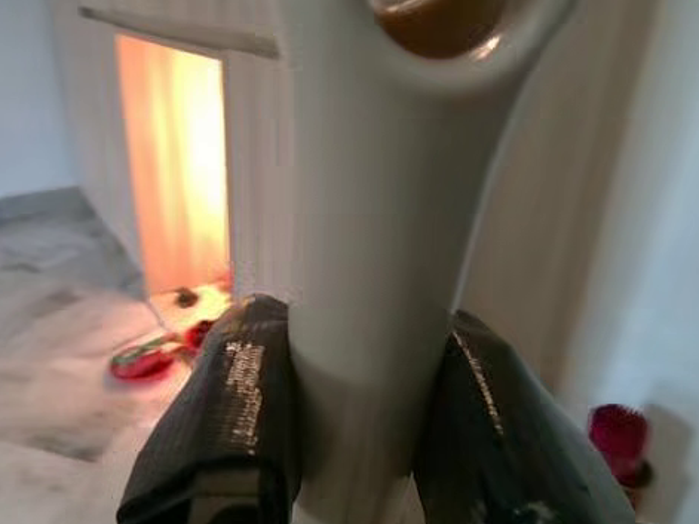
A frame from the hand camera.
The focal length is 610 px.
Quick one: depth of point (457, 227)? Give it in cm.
6.5 centimeters
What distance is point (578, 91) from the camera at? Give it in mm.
843 millimeters
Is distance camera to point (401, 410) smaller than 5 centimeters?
nope
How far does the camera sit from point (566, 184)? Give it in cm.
89.1 centimeters
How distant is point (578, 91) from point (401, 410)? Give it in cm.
85.9 centimeters
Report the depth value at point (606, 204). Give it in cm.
96.0 centimeters
